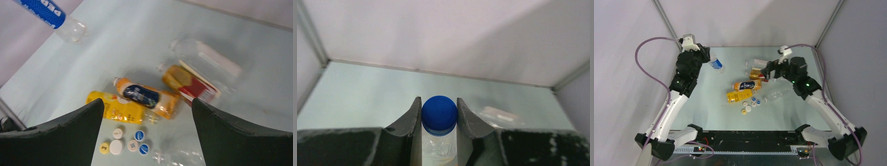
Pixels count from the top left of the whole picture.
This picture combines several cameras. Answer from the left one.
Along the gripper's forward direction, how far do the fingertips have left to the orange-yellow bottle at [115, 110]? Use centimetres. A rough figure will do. 12 centimetres.
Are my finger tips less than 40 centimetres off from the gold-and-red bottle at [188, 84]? Yes.
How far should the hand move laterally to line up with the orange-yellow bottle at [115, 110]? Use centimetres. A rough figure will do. Left 9 centimetres.
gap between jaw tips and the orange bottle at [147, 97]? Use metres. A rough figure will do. 0.25 metres.
